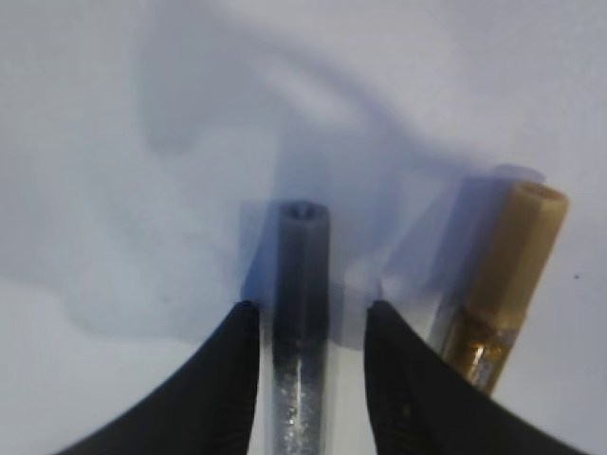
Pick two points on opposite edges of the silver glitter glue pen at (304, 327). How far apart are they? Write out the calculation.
True size: about 1.5 cm
Edges: (270, 327), (328, 327)
Apparent size = 328 - 270 = 58 px
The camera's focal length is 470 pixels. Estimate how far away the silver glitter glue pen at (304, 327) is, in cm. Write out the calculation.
Depth = focal length * true size / apparent size = 470 * 1.5 / 58 = 12.2 cm
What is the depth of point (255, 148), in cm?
10.2
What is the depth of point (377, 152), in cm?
10.3
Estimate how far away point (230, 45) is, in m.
0.093
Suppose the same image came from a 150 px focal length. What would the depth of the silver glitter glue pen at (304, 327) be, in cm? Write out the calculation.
Depth = focal length * true size / apparent size = 150 * 1.5 / 58 = 3.9 cm
